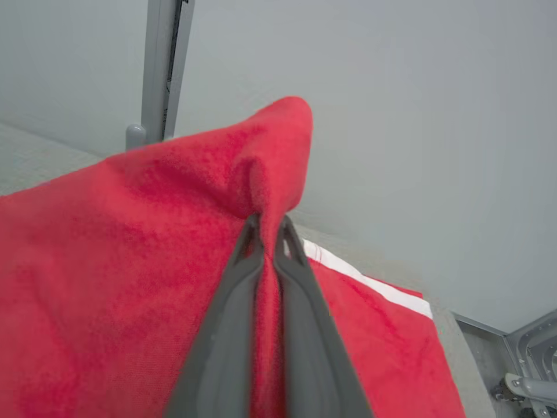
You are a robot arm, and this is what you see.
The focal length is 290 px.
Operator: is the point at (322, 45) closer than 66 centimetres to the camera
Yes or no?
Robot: Yes
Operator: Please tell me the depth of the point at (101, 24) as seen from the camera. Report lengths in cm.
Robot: 42.4 centimetres or so.
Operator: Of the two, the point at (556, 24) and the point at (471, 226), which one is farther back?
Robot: The point at (471, 226), it's more distant.
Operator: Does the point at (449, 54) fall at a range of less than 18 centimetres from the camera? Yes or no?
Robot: No
